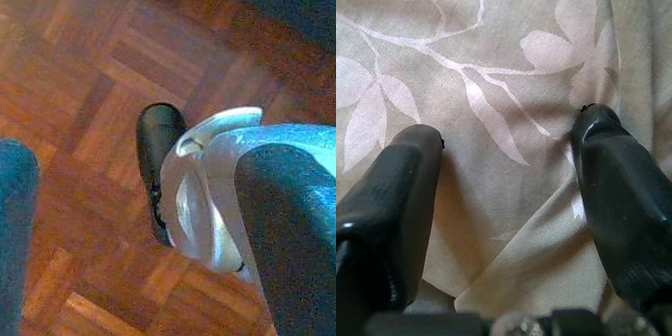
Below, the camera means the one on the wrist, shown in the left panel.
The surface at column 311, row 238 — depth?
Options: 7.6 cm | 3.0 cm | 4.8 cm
7.6 cm
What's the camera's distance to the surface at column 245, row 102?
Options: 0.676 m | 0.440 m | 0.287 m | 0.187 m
0.676 m
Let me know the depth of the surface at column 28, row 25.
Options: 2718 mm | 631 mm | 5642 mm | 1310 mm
631 mm
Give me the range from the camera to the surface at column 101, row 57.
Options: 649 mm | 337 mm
649 mm
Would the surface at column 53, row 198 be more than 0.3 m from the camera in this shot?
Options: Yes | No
Yes
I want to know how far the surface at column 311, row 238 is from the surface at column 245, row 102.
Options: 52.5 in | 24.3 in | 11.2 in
24.3 in
